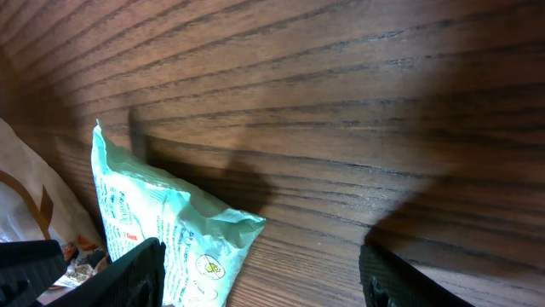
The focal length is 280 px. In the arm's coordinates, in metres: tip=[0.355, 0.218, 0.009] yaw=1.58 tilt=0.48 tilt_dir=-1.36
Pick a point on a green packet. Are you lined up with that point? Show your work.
Green packet: at (154, 205)
Where the gripper would land: (289, 221)
Error right in the image: about -0.049 m
Error up in the image: about 0.005 m
Image right, in the arm's axes = (cos(yaw), sin(yaw)) = (cos(1.58), sin(1.58)) = (-0.009, 1.000)
Image up, in the arm's axes = (-sin(yaw), cos(yaw)) = (-1.000, -0.009)
Move = error right * image right + error up * image up = -0.049 * (-0.009, 1.000) + 0.005 * (-1.000, -0.009) = (-0.005, -0.049) m
Target = tip + move = (0.355, 0.218) + (-0.005, -0.049) = (0.350, 0.169) m
Distance to move = sqrt((-0.005)^2 + (-0.049)^2) = 0.049 m
Lined up (within 0.02 m)? 0.049 >= 0.02, so no
